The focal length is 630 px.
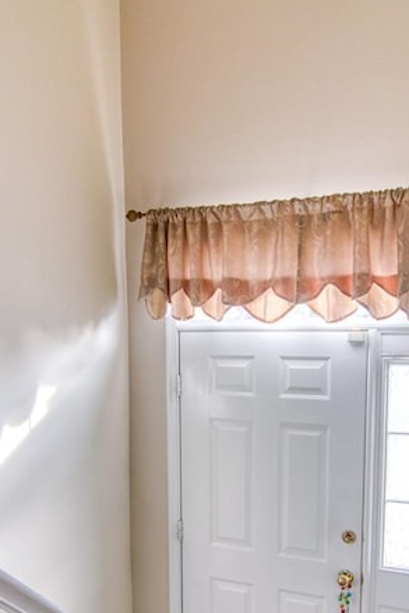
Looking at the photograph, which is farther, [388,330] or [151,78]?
[151,78]

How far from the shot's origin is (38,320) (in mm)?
2625

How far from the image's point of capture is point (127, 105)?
331 cm

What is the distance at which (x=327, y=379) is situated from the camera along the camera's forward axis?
2.84 m

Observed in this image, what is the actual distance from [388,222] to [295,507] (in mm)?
1330

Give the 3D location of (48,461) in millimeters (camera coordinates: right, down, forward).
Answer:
(-663, 664, 2623)

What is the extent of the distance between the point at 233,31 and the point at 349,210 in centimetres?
101

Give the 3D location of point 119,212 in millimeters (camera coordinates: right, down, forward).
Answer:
(-416, -433, 3243)

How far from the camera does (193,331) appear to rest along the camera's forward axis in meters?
3.12

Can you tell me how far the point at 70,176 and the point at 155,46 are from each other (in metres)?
0.84

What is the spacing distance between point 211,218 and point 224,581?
177 cm

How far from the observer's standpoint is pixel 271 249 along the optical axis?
9.46 feet

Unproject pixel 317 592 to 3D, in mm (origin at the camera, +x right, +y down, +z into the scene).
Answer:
(537, 1355, 2813)

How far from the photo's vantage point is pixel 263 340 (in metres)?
2.97

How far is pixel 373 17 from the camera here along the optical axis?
2.87 meters

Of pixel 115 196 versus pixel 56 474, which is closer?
pixel 56 474

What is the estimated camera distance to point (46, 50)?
9.15 ft

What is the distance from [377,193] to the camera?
2.73m

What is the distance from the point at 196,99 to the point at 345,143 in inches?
29.5

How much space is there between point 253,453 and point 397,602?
0.94 m
